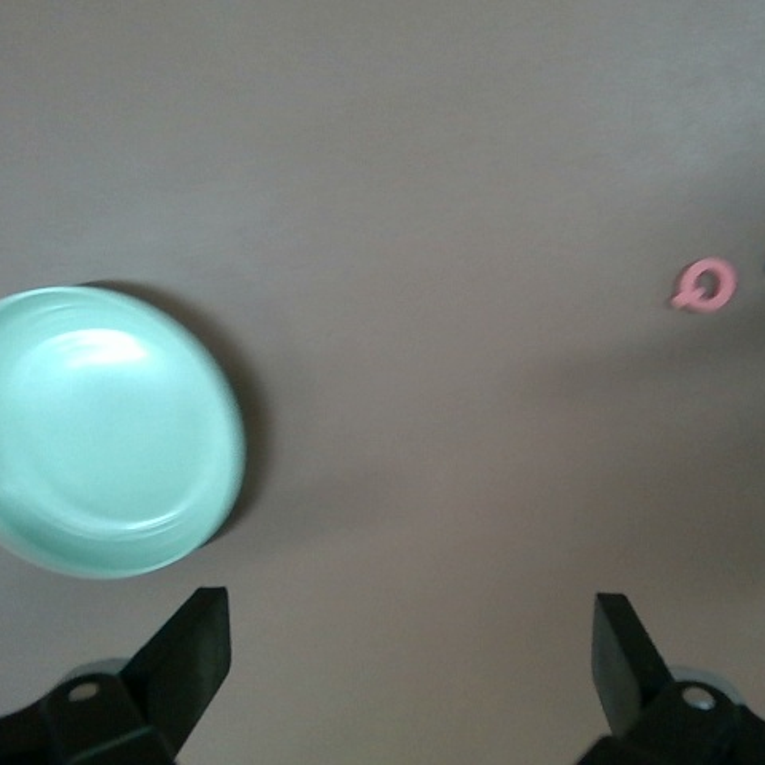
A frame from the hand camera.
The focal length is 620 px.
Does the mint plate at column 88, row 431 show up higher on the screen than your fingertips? Yes.
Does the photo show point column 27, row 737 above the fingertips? No.
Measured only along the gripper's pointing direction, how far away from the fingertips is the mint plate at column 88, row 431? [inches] About 10.2 inches.
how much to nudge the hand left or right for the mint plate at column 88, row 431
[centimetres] I'd say 24.0 centimetres to the left.
